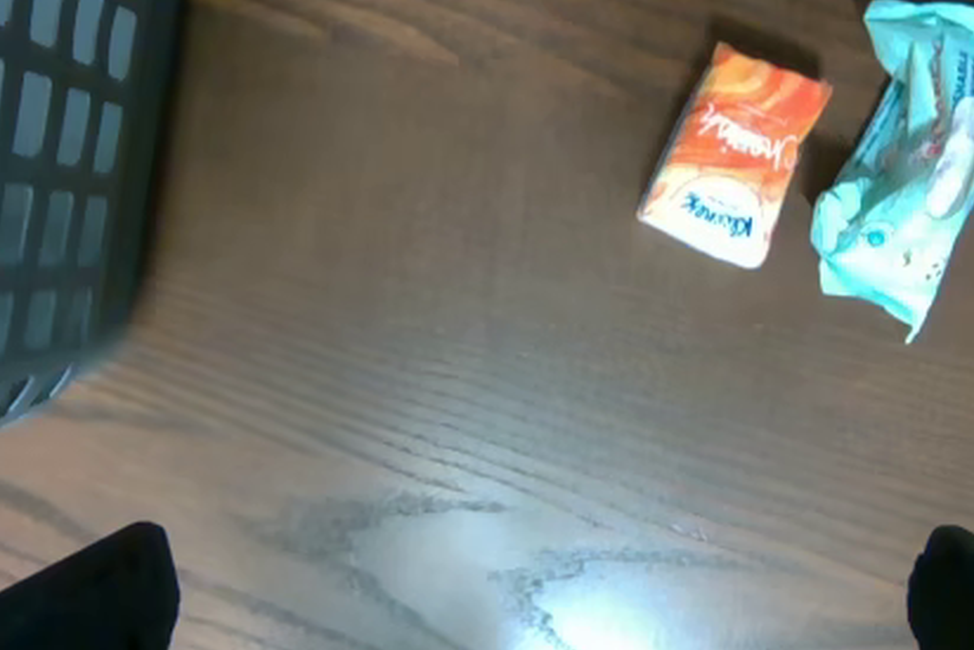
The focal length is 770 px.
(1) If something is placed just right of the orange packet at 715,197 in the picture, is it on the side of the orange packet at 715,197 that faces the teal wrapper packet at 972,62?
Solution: Yes.
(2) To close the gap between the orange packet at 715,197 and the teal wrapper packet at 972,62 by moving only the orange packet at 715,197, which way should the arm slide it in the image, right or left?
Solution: Right.
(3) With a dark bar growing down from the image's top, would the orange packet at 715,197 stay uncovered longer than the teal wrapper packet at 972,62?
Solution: Yes.
